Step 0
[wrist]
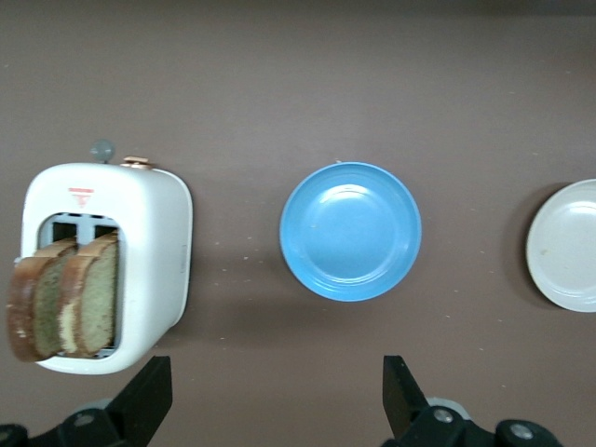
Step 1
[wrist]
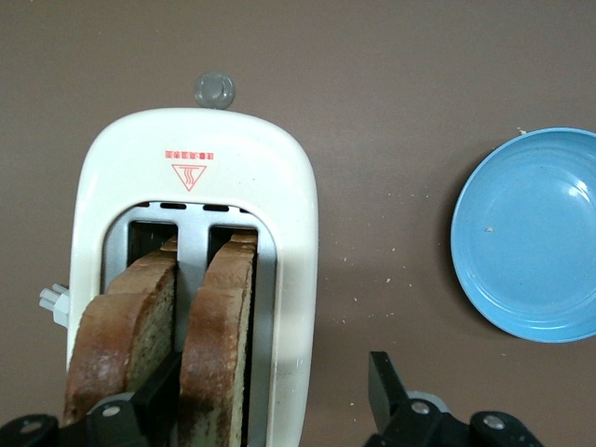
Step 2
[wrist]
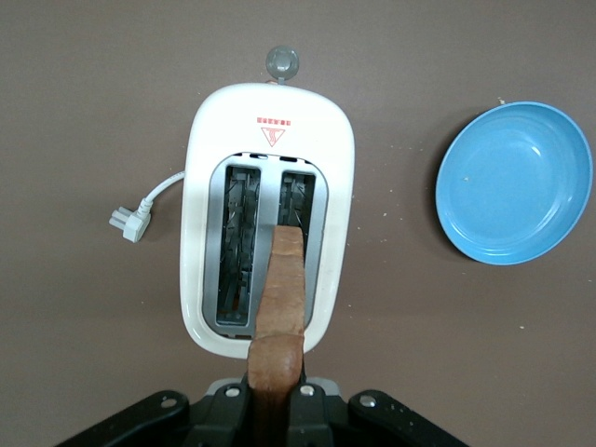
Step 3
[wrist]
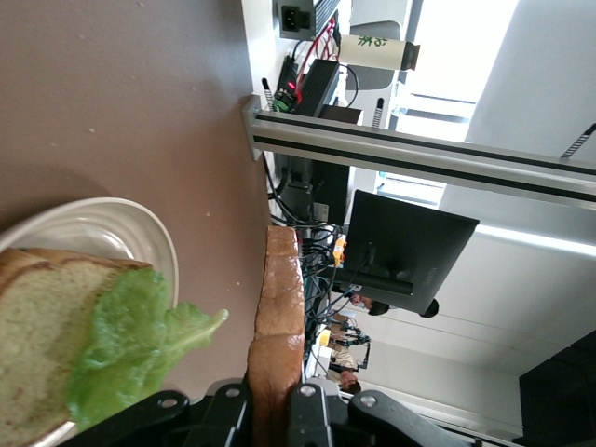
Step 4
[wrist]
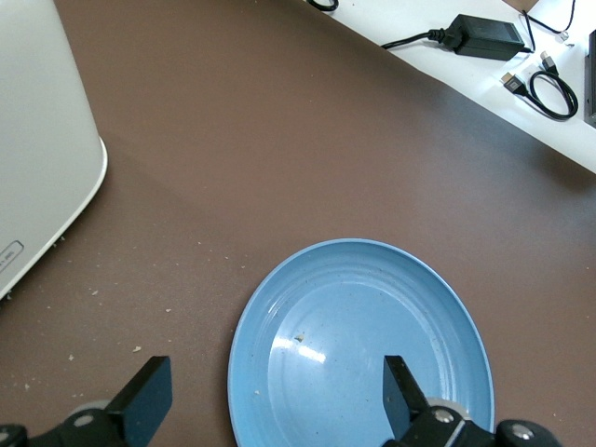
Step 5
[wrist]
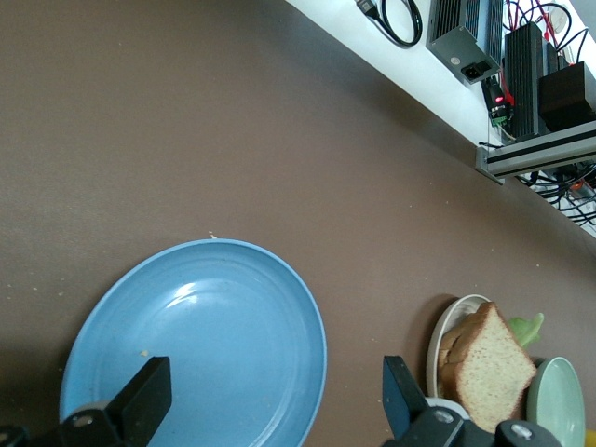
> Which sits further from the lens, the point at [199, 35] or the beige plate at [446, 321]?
The beige plate at [446, 321].
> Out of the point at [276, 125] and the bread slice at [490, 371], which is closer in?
The point at [276, 125].
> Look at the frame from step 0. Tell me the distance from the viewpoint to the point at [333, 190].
52cm.
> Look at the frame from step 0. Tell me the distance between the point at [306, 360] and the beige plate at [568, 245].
44cm.
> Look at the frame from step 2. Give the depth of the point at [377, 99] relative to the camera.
42cm.
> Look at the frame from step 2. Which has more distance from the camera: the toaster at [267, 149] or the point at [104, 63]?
The point at [104, 63].
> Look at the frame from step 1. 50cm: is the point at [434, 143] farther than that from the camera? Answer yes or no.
No.
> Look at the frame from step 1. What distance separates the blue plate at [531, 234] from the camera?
35cm.
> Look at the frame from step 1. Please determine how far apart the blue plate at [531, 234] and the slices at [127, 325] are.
36cm.
